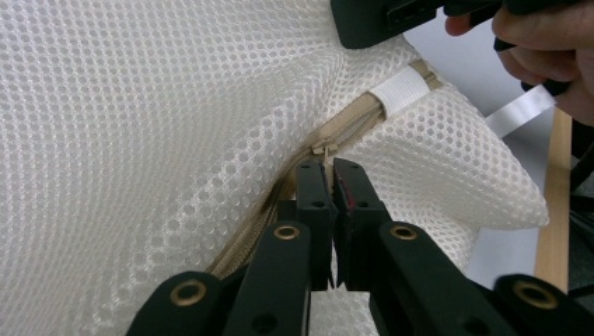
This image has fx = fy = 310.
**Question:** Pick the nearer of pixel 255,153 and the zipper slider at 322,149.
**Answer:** Pixel 255,153.

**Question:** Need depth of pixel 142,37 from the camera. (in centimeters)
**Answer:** 15.2 cm.

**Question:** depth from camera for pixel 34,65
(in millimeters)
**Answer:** 127 mm.

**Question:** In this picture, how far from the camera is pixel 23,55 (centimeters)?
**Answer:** 13.1 cm.

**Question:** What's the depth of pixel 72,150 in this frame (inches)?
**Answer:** 5.0 in.

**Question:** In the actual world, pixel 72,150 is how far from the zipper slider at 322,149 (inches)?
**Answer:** 4.1 in.

